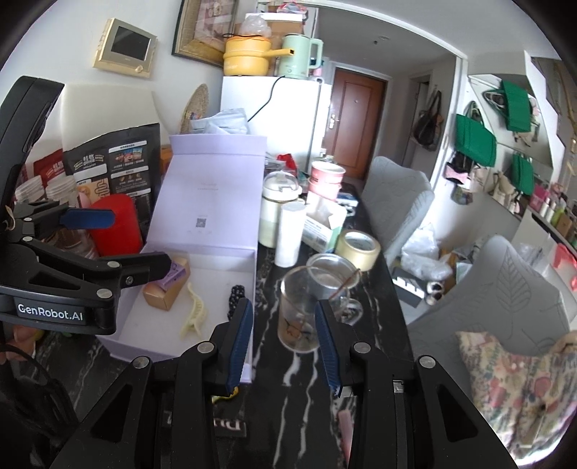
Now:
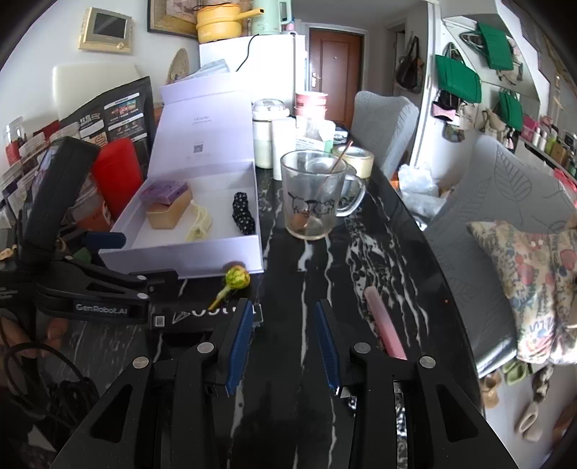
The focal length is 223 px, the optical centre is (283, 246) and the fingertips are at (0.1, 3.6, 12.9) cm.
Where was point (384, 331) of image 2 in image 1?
[346, 447]
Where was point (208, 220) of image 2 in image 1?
[203, 316]
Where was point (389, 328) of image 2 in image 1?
[352, 447]
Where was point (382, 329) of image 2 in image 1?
[345, 445]
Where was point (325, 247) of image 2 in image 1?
[312, 361]
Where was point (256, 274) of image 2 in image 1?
[243, 383]
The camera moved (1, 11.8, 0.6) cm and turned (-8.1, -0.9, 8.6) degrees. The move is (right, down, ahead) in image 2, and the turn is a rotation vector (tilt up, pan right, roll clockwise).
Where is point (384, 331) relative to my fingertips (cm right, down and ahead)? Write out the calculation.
Same point in image 1: (346, 447)
Lens distortion: too large to triangulate
Depth by eye: about 20.3 cm
Right of the camera: about 10.5 cm
Down from the camera: about 8.9 cm
Offset = (right, down, depth) - fingertips = (10.5, 8.9, 20.3) - (0.1, 3.6, 12.9) = (10.4, 5.3, 7.4) cm
Would closing now pinch that exact spot? no
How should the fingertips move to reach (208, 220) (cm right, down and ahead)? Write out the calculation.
Same point in image 1: (203, 316)
Lens distortion: too large to triangulate
Depth by eye: about 33.6 cm
Right of the camera: about -11.9 cm
Down from the camera: about -4.0 cm
Offset = (right, down, depth) - fingertips = (-11.9, -4.0, 33.6) - (0.1, 3.6, 12.9) = (-12.0, -7.6, 20.7) cm
Would closing now pinch that exact spot? no
